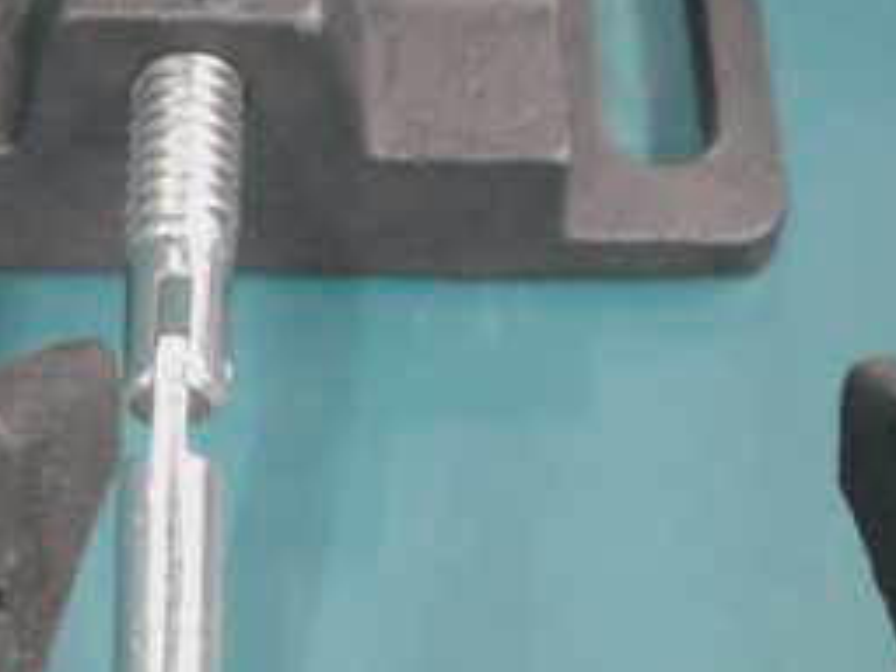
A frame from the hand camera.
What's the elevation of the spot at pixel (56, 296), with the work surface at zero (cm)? 0.0 cm
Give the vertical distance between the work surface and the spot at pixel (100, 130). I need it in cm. 3.0 cm
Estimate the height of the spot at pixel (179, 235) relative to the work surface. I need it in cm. 4.5 cm
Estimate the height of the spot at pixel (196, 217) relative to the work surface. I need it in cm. 4.5 cm
